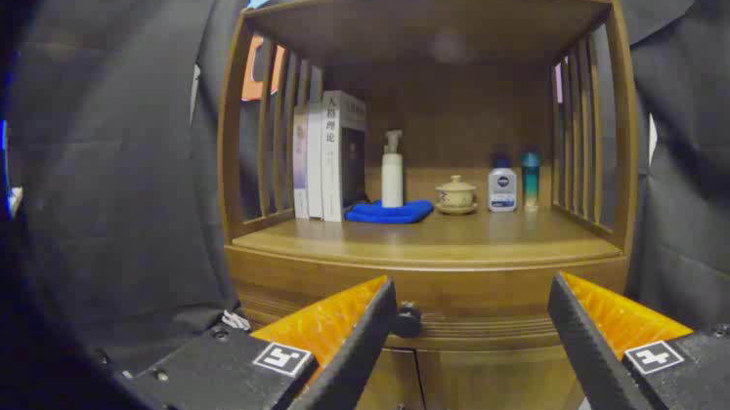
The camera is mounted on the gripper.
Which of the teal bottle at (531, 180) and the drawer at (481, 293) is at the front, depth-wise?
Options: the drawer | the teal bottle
the drawer
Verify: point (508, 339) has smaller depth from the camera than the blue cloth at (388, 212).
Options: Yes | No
Yes
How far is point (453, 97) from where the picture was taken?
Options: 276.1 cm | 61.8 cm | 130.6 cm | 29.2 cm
61.8 cm
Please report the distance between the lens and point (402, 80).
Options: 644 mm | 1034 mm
644 mm
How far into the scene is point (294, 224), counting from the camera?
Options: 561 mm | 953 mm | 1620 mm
561 mm
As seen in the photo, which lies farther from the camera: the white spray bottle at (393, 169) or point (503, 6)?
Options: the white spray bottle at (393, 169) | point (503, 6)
the white spray bottle at (393, 169)
